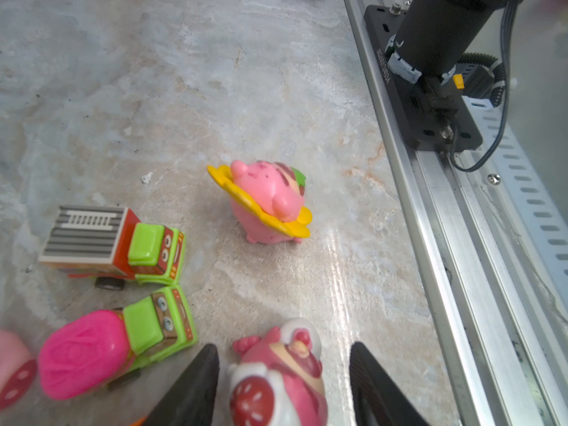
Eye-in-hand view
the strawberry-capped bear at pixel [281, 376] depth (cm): 7
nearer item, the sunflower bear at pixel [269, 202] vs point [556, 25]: sunflower bear at pixel [269, 202]
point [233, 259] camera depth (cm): 15
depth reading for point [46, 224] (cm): 14
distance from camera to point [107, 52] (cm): 21
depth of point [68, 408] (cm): 11
